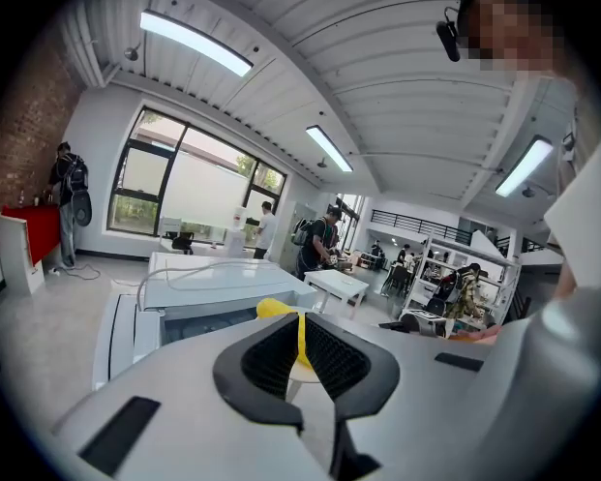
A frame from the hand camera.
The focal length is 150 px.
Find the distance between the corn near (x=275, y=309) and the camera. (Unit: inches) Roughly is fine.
around 8 inches

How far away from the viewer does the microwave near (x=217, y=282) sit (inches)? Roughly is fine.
around 13 inches

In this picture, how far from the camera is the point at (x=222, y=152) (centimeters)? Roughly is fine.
around 264 centimeters

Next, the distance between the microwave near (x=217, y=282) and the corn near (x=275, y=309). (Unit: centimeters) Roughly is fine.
around 20 centimeters

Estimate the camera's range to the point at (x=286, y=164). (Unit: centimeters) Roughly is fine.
around 343 centimeters

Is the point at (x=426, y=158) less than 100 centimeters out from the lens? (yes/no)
no

